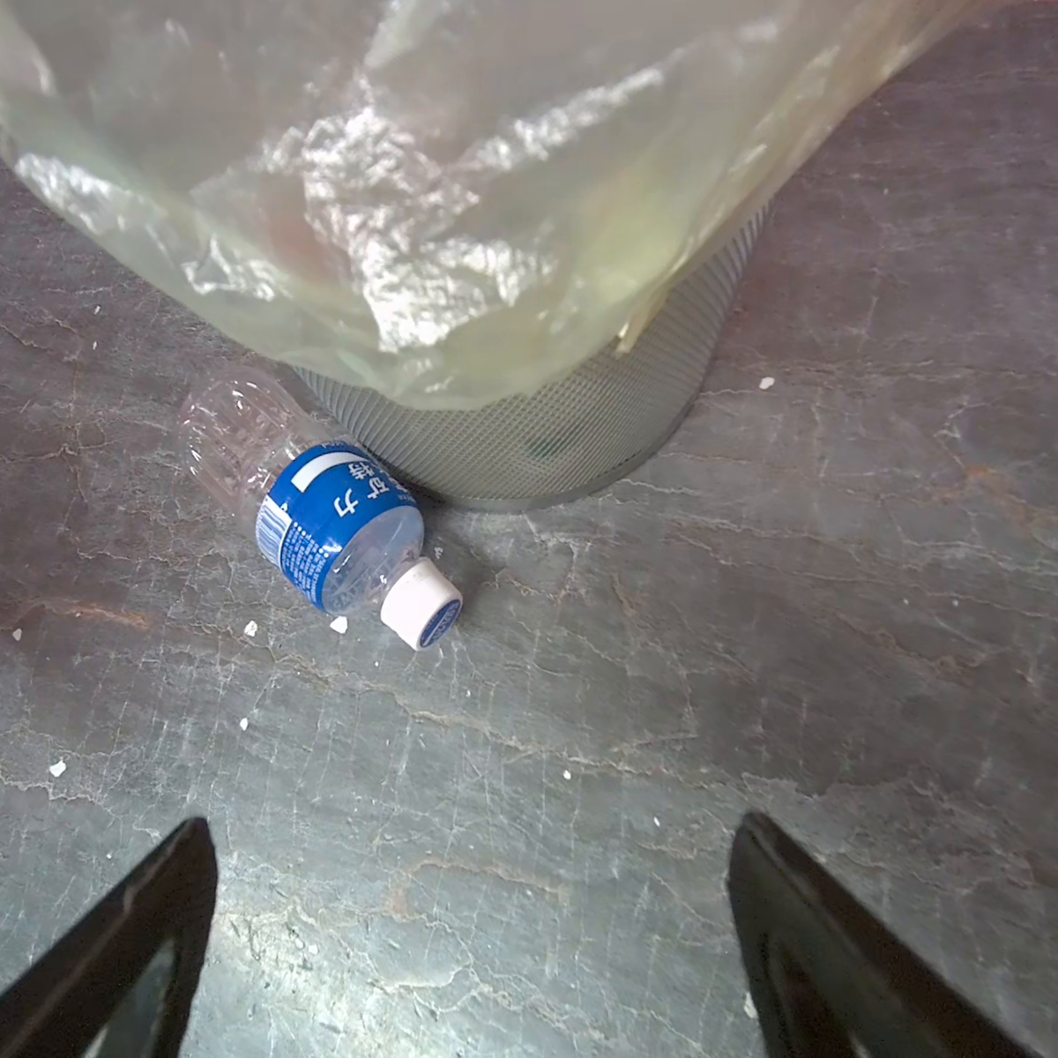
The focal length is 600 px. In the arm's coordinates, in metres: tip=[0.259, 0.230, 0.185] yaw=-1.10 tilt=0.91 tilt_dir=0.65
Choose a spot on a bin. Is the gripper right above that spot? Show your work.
Bin: at (544, 432)
Spot straight below the gripper: (553, 817)
Error right in the picture: about 0.012 m
Error up in the picture: about 0.127 m
Picture right, in the arm's axes = (cos(yaw), sin(yaw)) = (cos(-1.10), sin(-1.10)) = (0.454, -0.891)
Picture up, in the arm's axes = (-sin(yaw), cos(yaw)) = (0.891, 0.454)
Move = error right * picture right + error up * picture up = 0.012 * (0.454, -0.891) + 0.127 * (0.891, 0.454) = (0.119, 0.047) m
Goal = tip + move = (0.259, 0.230) + (0.119, 0.047) = (0.378, 0.277) m
Length of the move = sqrt(0.119^2 + 0.047^2) = 0.128 m
Lined up (within 0.02 m)? 0.128 >= 0.02, so no
